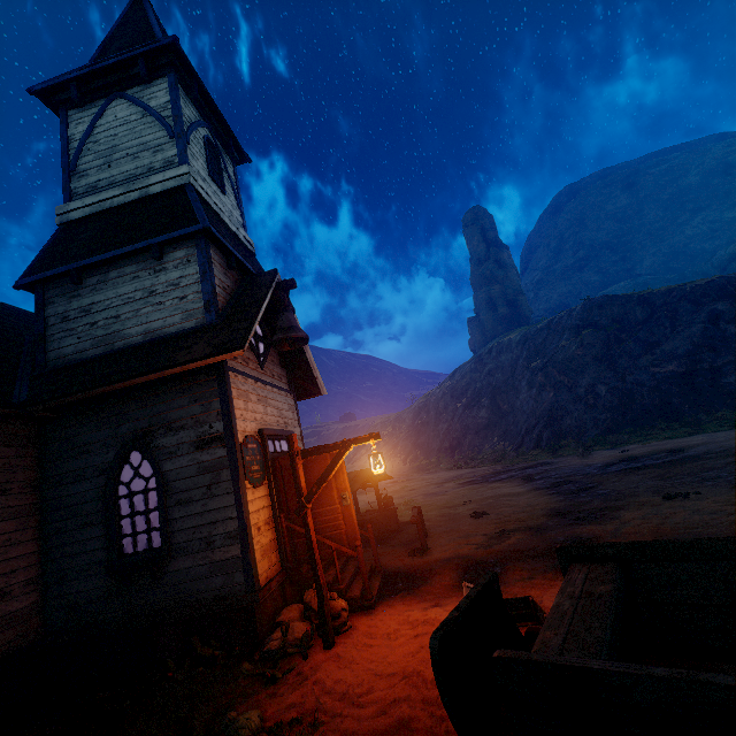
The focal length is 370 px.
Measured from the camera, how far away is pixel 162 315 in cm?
752

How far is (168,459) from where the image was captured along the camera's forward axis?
22.4 ft

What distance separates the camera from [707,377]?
77.0 feet

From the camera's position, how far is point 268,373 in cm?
948

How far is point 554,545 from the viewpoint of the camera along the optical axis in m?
7.92

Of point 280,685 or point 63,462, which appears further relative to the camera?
point 63,462

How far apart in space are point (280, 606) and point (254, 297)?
20.5 feet

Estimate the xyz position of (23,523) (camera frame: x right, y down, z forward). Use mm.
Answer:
(-6223, 2815, 6648)

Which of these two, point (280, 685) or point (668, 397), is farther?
point (668, 397)

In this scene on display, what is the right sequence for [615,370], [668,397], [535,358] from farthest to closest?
[535,358] → [615,370] → [668,397]

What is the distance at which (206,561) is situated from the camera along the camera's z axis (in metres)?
6.35

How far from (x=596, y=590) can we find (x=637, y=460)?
54.2 feet

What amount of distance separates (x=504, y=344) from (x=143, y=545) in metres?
45.5

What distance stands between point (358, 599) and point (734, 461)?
1241cm

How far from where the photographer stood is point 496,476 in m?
20.8

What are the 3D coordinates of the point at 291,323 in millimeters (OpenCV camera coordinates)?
(-1869, -1082, 8992)

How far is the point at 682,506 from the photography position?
8.48m

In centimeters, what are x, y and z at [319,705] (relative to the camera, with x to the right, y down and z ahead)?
(-59, 407, 444)

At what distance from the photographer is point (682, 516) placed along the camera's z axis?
25.6ft

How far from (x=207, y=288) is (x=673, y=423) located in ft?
87.9

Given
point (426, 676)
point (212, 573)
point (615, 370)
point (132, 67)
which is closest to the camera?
point (426, 676)

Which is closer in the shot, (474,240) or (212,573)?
(212,573)

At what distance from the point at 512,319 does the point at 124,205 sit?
206 ft
